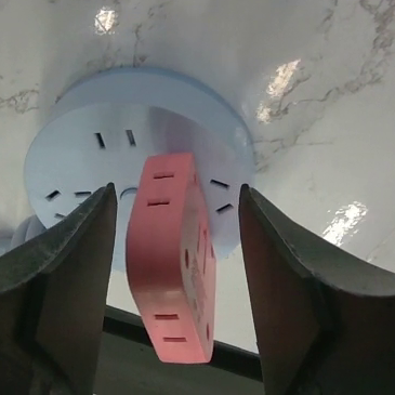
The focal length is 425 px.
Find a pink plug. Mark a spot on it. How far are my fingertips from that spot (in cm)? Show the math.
Where the fingertips would meet: pixel (176, 195), depth ≈ 14.9 cm
Pink plug: pixel (173, 254), depth ≈ 11.9 cm
Ahead = object depth − fingertip depth = 11.9 − 14.9 = -3.0 cm
Right of the fingertips ≈ 0.0 cm
Down from the fingertips ≈ 1.3 cm
Straight-line distance = √(ahead² + right² + down²) = √((-3.0)² + 0.0² + 1.3²) = 3.3 cm
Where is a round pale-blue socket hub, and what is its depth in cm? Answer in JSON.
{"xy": [86, 163], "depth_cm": 17.3}
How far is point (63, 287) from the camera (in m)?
0.08
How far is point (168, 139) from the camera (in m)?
0.16
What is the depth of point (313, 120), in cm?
18.0
